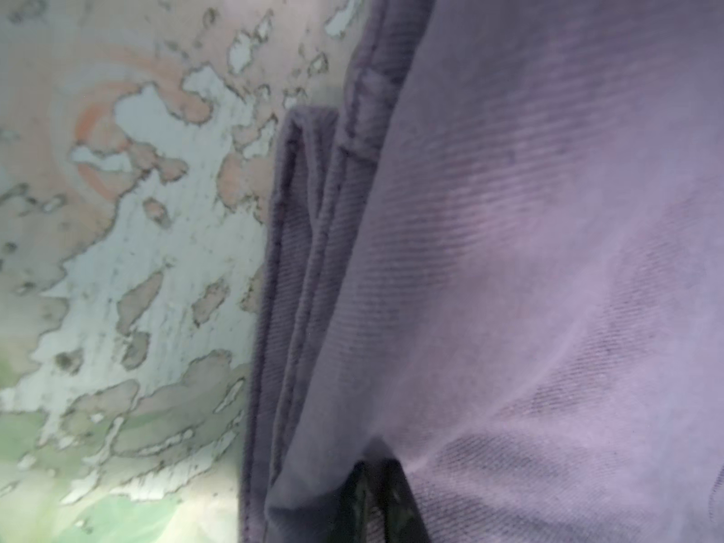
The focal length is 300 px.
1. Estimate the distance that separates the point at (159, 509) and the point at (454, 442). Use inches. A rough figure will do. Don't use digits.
Four inches
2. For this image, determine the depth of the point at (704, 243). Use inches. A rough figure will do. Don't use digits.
Four inches
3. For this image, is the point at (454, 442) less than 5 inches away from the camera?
Yes
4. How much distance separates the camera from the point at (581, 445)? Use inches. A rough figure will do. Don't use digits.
Four inches
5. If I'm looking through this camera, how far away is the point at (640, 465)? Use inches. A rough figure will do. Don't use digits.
Five inches
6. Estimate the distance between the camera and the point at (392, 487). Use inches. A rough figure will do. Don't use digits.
Three inches
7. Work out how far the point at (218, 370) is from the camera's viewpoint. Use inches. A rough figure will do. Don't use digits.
Four inches
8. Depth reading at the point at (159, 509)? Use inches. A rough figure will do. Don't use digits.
Four inches
